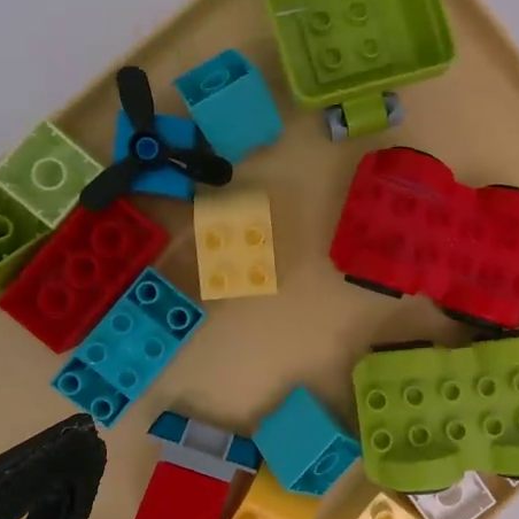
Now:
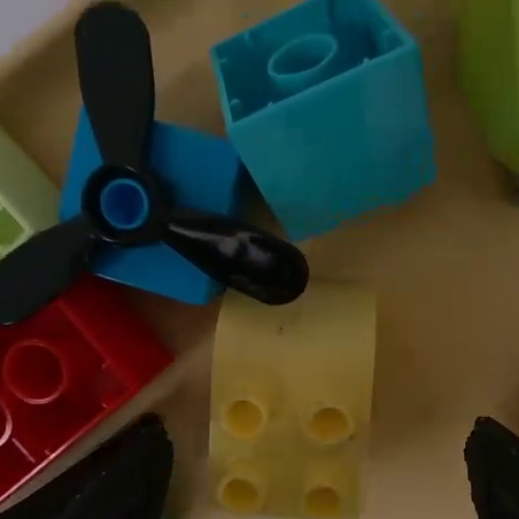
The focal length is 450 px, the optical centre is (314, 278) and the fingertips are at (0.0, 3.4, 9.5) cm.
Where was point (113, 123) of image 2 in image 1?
[138, 114]
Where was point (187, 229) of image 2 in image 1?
[176, 159]
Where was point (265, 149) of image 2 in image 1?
[207, 116]
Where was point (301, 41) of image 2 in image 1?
[213, 74]
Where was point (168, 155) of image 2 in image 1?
[162, 127]
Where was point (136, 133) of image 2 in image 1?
[148, 118]
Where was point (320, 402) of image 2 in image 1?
[247, 228]
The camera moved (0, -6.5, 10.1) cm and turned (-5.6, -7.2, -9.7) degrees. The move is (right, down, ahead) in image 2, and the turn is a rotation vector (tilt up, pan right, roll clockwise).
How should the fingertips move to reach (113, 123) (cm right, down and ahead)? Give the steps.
Match in image 1: (138, 114)
Lens distortion: small
Without the rotation = (138, 114) rotated by (5.6, 7.2, 9.7) degrees = (228, 46)
Shift in x = 228 − 113 = 115 px
Pixels from centre = 228 − 314 = -86 px
Depth = (focal length × move right − pixels from centre × move ahead) / shift = (450 × 0 − (-86) × 10.1) / 115 = (0 − (-868.6)) / 115 = 868.6 / 115 = 7.6 cm
Right of the camera = (x − centre x) × depth / focal length = (113 − 314) × 7.6 / 450 = -3.4 cm
Down from the camera = (y − centre y) × depth / focal length = (123 − 278) × 7.6 / 450 = -2.6 cm
From the fingertips = (right, down, depth) − fingertips = (-3.4, -2.6, 7.6) − (0.0, 3.4, 9.5) = (-3.4, -6.0, -1.9) cm
If I closed now, would that point be between the fingertips? no
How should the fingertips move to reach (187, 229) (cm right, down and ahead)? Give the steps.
Match in image 1: (176, 159)
Lens distortion: small
Without the rotation = (176, 159) rotated by (5.6, 7.2, 9.7) degrees = (258, 97)
Shift in y = 97 − 229 = -132 px
Pixels from centre = 97 − 278 = -181 px
Depth = (focal length × move down − pixels from centre × move ahead) / shift = (450 × (-6.5) − (-181) × 10.1) / (-132) = (-2925 − (-1828.1)) / (-132) = -1096.9 / (-132) = 8.3 cm
Right of the camera = (x − centre x) × depth / focal length = (187 − 314) × 8.3 / 450 = -2.3 cm
Down from the camera = (y − centre y) × depth / focal length = (229 − 278) × 8.3 / 450 = -0.9 cm
From the fingertips = (right, down, depth) − fingertips = (-2.3, -0.9, 8.3) − (0.0, 3.4, 9.5) = (-2.3, -4.3, -1.2) cm
If I closed now, would that point be between the fingertips? no
